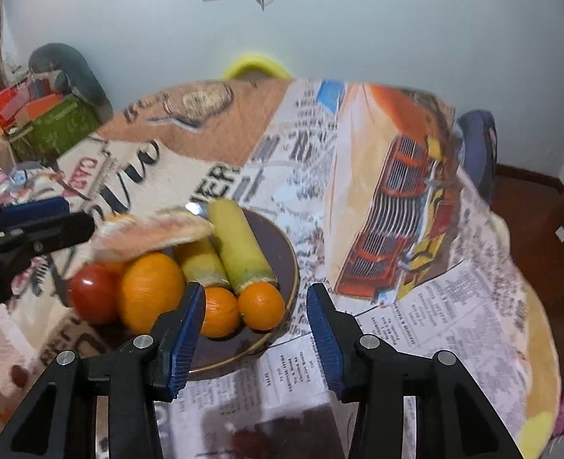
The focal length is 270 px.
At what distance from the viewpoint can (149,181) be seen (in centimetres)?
33.3

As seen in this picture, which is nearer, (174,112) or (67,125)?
(174,112)

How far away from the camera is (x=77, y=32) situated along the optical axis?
0.84 m

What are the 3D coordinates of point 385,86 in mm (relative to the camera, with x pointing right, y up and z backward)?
(195, 257, -419)

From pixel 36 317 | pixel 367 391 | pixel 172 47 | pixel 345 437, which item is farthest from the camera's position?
pixel 172 47

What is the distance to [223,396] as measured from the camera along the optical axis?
16.0cm

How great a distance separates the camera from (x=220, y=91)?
0.46m

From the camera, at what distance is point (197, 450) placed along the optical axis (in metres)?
0.13

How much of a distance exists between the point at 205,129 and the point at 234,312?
0.32 meters

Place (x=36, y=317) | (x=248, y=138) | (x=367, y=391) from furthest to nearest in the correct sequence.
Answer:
(x=248, y=138), (x=36, y=317), (x=367, y=391)

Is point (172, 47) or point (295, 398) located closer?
point (295, 398)

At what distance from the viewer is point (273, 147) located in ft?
1.19

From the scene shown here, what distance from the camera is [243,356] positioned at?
0.542ft

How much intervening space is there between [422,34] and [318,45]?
474 mm

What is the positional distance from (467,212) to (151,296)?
1.072 feet

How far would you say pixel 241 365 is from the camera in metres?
0.18

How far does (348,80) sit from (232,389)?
1.22 meters

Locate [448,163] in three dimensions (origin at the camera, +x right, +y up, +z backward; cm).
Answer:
(24.1, 9.2, -32.6)

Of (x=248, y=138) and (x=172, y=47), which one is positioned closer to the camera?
(x=248, y=138)

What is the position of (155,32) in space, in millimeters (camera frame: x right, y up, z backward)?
(-569, 935, -915)

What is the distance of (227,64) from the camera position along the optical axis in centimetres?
104.4

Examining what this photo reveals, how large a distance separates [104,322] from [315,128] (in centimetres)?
34.6

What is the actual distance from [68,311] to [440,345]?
1.104 ft
